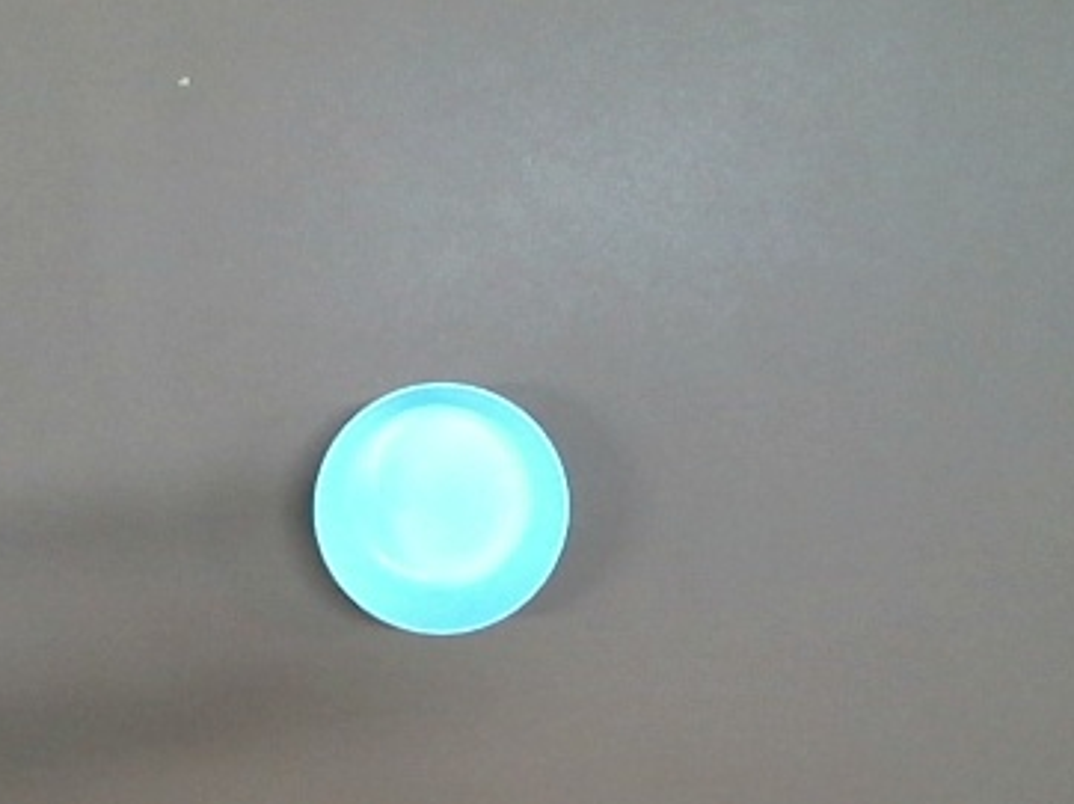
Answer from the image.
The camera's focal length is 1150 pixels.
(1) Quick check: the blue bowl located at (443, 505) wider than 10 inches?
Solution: no
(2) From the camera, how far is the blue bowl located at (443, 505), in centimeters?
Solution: 58.2
